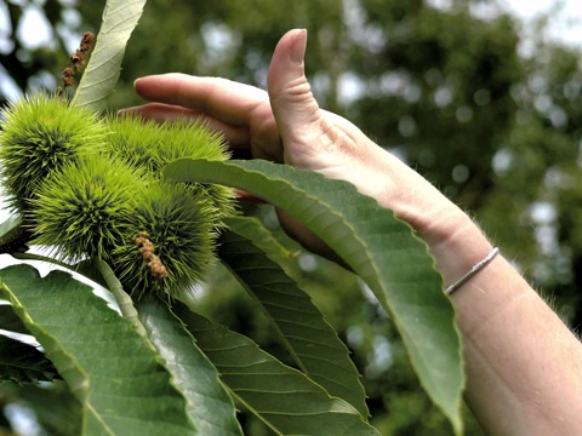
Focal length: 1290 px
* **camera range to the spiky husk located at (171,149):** 58.8 cm
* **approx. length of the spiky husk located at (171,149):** 6.5 cm
